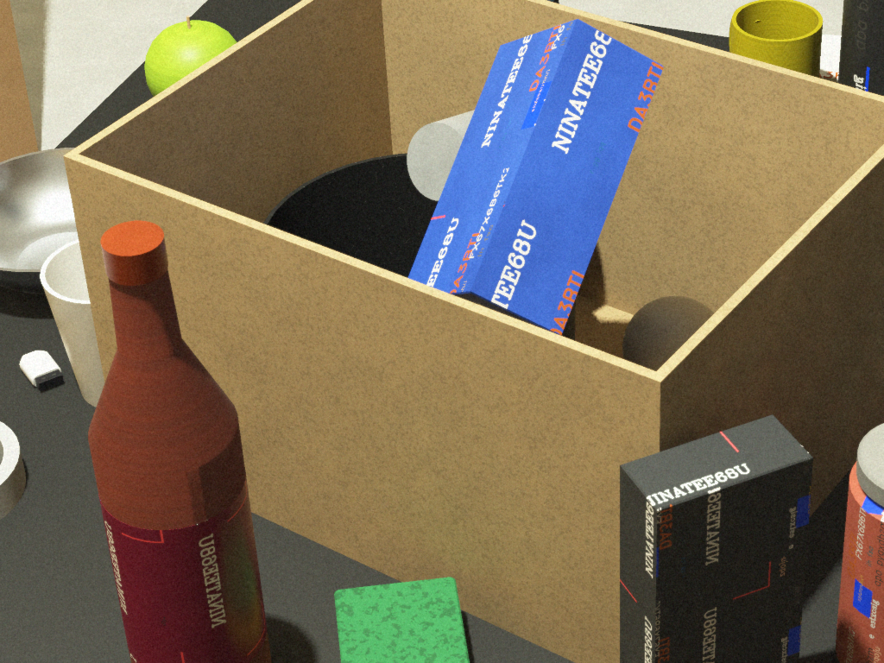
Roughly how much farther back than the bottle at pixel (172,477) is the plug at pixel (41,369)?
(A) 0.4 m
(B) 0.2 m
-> (A)
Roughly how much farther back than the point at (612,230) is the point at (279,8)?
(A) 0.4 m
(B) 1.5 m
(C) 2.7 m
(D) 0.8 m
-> (A)
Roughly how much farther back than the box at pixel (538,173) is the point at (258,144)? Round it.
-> 0.2 m
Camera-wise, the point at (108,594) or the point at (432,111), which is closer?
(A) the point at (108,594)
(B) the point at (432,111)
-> (A)
